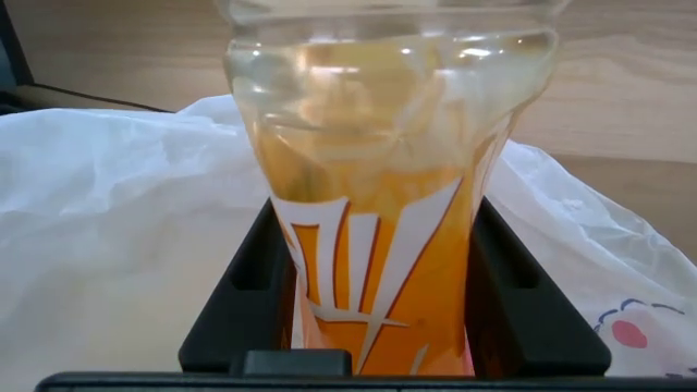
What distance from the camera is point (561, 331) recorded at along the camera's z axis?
6.8 centimetres

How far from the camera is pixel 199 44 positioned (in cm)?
34.9

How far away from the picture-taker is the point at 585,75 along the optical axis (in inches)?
11.30

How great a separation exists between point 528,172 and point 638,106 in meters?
0.22

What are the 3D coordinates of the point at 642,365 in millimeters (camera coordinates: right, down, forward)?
(110, 63, 131)

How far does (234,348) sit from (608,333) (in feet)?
0.48

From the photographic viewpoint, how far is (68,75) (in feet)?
1.36

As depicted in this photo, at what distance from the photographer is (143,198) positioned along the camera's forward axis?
4.59 inches

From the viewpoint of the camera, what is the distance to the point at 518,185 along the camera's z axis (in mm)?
155

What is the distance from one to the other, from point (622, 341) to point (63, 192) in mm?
200

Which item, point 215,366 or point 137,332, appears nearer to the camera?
point 215,366

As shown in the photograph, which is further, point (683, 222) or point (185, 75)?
point (185, 75)

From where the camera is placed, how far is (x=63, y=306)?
0.12m

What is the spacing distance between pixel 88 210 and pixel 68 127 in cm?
2.6

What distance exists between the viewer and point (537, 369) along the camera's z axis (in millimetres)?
63

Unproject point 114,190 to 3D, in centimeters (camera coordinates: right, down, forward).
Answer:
(-7.2, -0.2, 10.9)

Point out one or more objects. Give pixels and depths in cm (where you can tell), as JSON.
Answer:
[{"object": "orange drink bottle", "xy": [376, 250]}, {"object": "white shopping bag", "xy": [98, 218], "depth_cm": 11.4}]

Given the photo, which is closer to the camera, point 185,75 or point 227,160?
point 227,160
